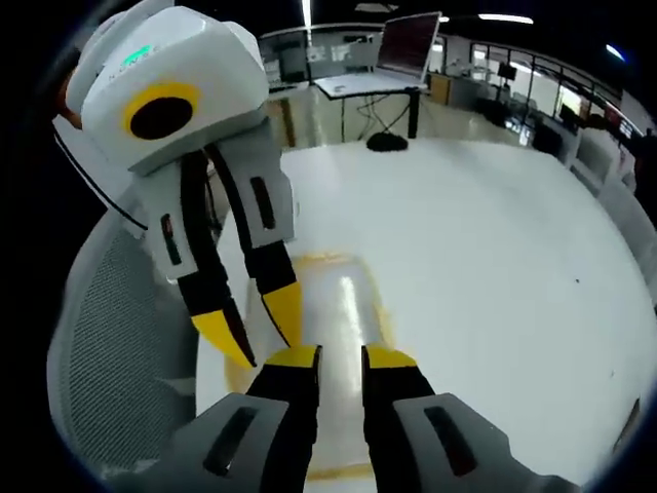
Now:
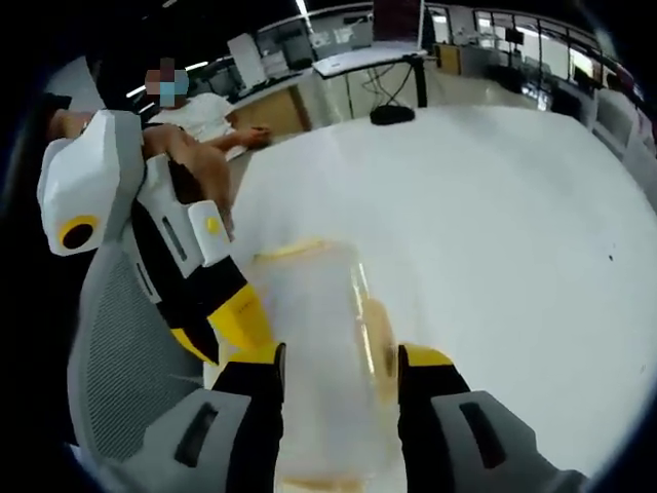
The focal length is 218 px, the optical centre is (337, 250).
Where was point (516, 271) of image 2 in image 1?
[493, 289]
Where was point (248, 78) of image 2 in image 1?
hidden
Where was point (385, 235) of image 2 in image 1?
[381, 254]
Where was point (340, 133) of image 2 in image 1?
[337, 154]
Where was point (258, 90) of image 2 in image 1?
hidden
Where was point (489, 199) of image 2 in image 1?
[470, 229]
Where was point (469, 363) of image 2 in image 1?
[456, 362]
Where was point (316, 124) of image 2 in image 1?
[302, 141]
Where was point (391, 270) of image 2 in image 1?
[387, 284]
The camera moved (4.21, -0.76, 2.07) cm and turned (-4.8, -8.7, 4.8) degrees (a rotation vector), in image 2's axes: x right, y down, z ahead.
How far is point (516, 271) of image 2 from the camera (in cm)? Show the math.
Match in image 1: (493, 289)
Lens distortion: too large to triangulate
Depth ≈ 16.9 cm
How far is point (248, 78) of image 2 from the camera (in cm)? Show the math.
Match in image 1: hidden, so can't triangulate
Depth ≈ 321.5 cm
